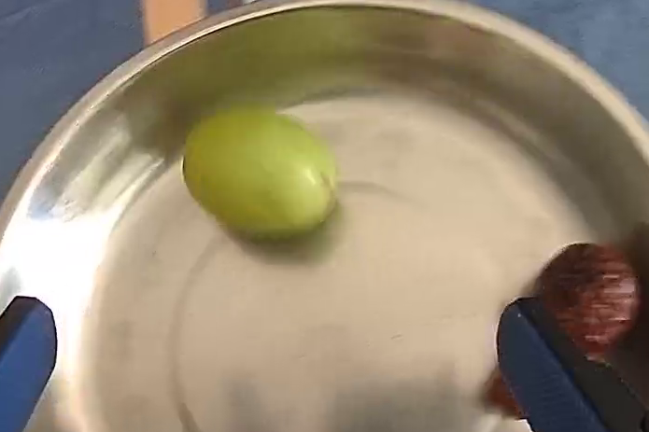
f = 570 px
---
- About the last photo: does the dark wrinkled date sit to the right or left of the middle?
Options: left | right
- right
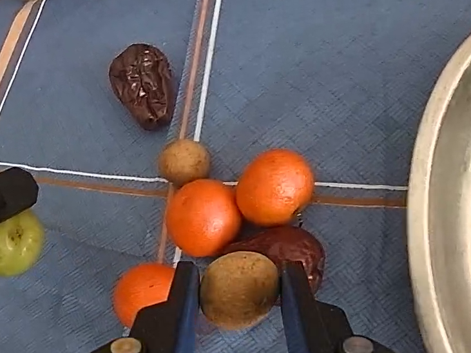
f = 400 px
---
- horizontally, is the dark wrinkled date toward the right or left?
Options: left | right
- left
